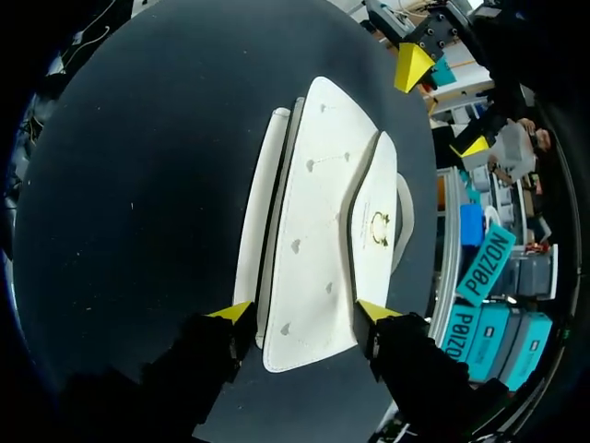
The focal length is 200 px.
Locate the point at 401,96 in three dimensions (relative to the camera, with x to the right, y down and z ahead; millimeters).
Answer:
(228, -316, 345)

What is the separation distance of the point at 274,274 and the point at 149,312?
0.101 meters

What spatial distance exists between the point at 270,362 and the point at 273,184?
0.428ft

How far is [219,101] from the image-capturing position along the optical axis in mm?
127

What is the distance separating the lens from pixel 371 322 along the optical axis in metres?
0.082

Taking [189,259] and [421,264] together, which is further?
[421,264]

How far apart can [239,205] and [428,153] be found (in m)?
0.483

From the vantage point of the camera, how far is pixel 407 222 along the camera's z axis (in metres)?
0.283

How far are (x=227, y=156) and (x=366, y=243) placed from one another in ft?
0.403

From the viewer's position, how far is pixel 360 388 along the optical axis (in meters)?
0.234

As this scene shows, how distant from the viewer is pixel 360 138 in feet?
0.461

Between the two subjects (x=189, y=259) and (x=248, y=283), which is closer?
(x=189, y=259)

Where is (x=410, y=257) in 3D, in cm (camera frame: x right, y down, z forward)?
(18.3, 5.0, 30.3)

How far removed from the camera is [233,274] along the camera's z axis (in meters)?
0.136

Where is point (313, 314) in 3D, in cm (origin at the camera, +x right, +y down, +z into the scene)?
(0.5, 5.2, 11.1)

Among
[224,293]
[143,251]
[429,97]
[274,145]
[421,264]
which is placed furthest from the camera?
[429,97]

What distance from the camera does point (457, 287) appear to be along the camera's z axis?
0.645 meters

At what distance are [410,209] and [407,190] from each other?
3.2 centimetres

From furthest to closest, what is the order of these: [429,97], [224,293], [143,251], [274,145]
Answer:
[429,97]
[274,145]
[224,293]
[143,251]

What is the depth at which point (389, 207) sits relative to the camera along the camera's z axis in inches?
6.38

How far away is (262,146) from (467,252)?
0.980m

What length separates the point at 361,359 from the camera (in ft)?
0.748
